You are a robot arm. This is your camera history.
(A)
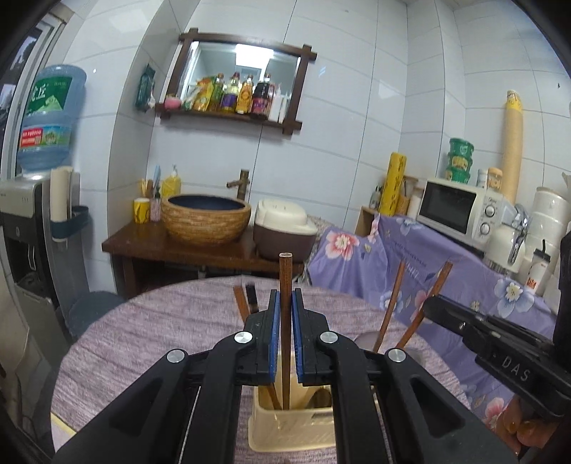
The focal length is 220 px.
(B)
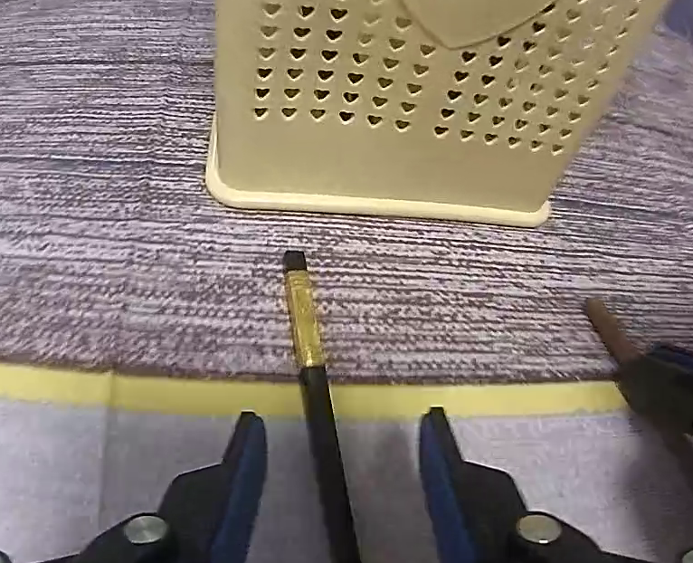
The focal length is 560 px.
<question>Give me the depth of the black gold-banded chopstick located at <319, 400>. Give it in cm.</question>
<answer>approx. 14.6 cm</answer>
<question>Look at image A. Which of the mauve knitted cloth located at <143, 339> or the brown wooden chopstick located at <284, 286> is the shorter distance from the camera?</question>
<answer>the brown wooden chopstick</answer>
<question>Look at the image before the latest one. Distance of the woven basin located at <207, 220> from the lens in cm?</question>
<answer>approx. 71.3 cm</answer>
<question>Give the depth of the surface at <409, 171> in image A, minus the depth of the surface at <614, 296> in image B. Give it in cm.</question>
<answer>95.0 cm</answer>
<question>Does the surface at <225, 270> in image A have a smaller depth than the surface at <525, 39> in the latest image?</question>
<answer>no</answer>
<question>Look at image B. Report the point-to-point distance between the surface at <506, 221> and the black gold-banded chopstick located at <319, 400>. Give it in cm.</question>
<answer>approx. 10.5 cm</answer>
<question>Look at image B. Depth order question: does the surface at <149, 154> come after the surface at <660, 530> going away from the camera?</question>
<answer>yes</answer>
